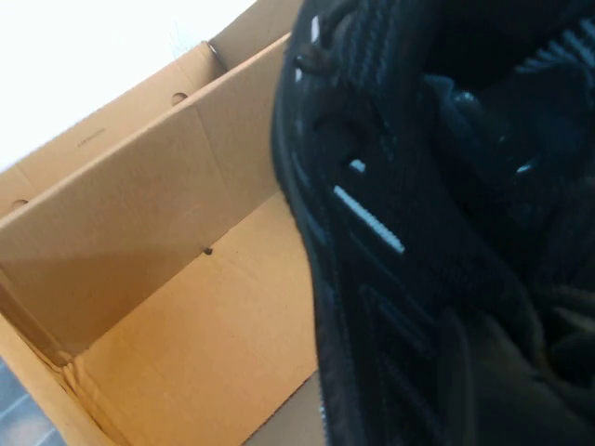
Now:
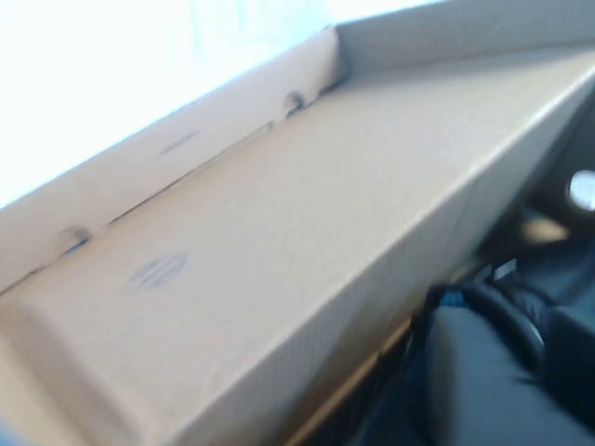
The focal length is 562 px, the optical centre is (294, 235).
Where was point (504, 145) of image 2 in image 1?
[221, 84]
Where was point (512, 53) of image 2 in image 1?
[289, 32]
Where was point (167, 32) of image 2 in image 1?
[58, 63]
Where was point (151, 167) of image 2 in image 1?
[73, 156]
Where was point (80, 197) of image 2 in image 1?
[23, 179]
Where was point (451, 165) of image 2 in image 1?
[189, 102]
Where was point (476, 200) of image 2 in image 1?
[223, 124]
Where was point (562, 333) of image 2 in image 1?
on the gripper
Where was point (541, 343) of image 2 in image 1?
on the gripper
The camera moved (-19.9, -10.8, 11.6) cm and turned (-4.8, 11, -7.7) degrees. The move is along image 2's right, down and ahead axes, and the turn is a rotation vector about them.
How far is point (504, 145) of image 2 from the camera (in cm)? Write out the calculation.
Same point in image 1: (221, 84)
Lens distortion: small
Without the rotation = (221, 84) rotated by (4.8, -11, 7.7) degrees = (130, 8)
Parallax in x = 130 - 504 = -374 px
Pixels from centre = 130 - 294 = -164 px
Depth = (focal length * move right - pixels from centre * move ahead) / parallax = (562 * (-19.9) - (-164) * 11.6) / (-374) = (-11183.8 - (-1902.4)) / (-374) = -9281.4 / (-374) = 24.8 cm
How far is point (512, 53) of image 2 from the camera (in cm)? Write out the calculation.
Same point in image 1: (289, 32)
Lens distortion: small
Without the rotation = (289, 32) rotated by (4.8, -11, 7.7) degrees = (210, -33)
Parallax in x = 210 - 512 = -302 px
Pixels from centre = 210 - 294 = -84 px
Depth = (focal length * move right - pixels from centre * move ahead) / parallax = (562 * (-19.9) - (-84) * 11.6) / (-302) = (-11183.8 - (-974.4)) / (-302) = -10209.4 / (-302) = 33.8 cm
